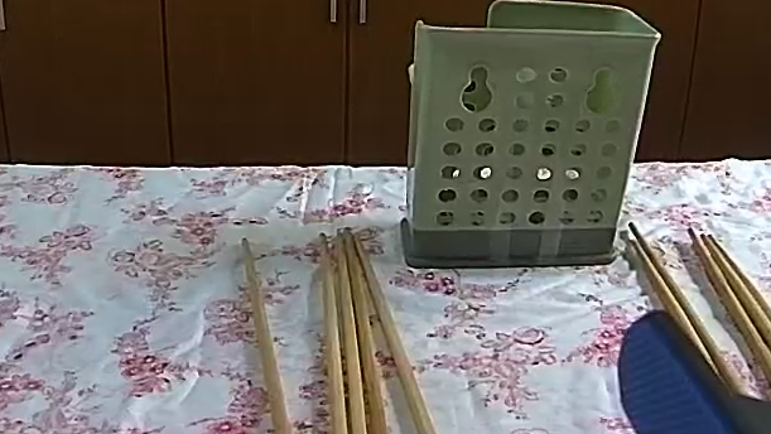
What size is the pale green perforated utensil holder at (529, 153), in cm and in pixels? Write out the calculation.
Actual size ≈ 15.6 cm
Edges: (523, 266), (538, 0)
Size in pixels = √((538 - 523)² + (266 - 0)²) = 266 px
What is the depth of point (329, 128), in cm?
165.2
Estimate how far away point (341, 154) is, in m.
1.674
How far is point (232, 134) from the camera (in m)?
1.656
